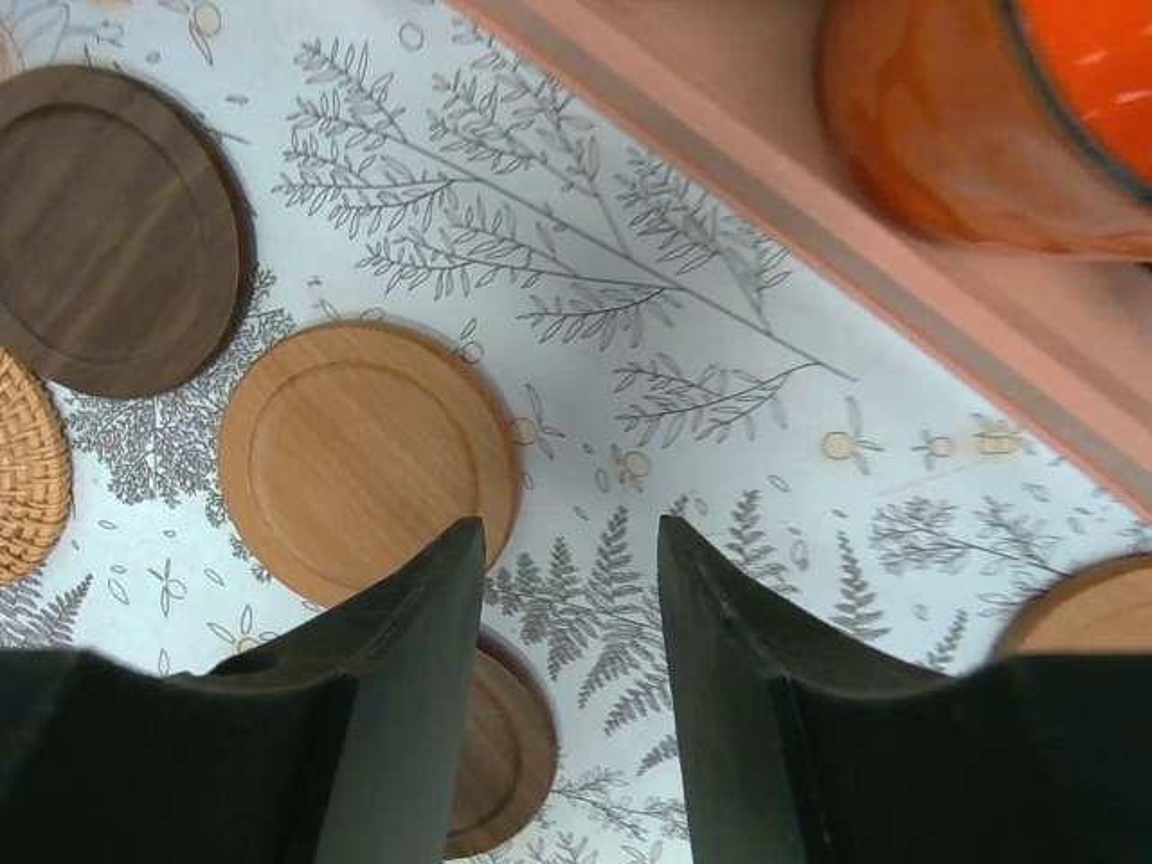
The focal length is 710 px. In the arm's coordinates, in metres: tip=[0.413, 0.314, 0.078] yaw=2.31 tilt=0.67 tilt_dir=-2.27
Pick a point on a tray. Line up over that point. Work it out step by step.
Tray: at (1089, 391)
Going straight down, the gripper lands at: (592, 466)
Gap right in the image ≈ 0.110 m
Gap up in the image ≈ 0.029 m
Image right, in the arm's axes = (cos(yaw), sin(yaw)) = (cos(2.31), sin(2.31)) = (-0.674, 0.739)
Image up, in the arm's axes = (-sin(yaw), cos(yaw)) = (-0.739, -0.674)
Move = gap right · image right + gap up · image up = 0.110 · (-0.674, 0.739) + 0.029 · (-0.739, -0.674) = (-0.096, 0.062) m
Target = tip + move = (0.413, 0.314) + (-0.096, 0.062) = (0.317, 0.376) m
Length of the move = √((-0.096)² + 0.062²) = 0.114 m
Already lined up (within 0.02 m)? 0.114 ≥ 0.02, so no
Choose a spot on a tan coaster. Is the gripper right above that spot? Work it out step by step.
Tan coaster: at (366, 440)
Going straight down, the gripper lands at: (592, 466)
Gap right in the image ≈ -0.065 m
Gap up in the image ≈ 0.008 m
Image right, in the arm's axes = (cos(yaw), sin(yaw)) = (cos(2.31), sin(2.31)) = (-0.674, 0.739)
Image up, in the arm's axes = (-sin(yaw), cos(yaw)) = (-0.739, -0.674)
Move = gap right · image right + gap up · image up = -0.065 · (-0.674, 0.739) + 0.008 · (-0.739, -0.674) = (0.038, -0.053) m
Target = tip + move = (0.413, 0.314) + (0.038, -0.053) = (0.451, 0.261) m
Length of the move = √(0.038² + (-0.053)²) = 0.065 m
Lined up (within 0.02 m)? 0.065 ≥ 0.02, so no
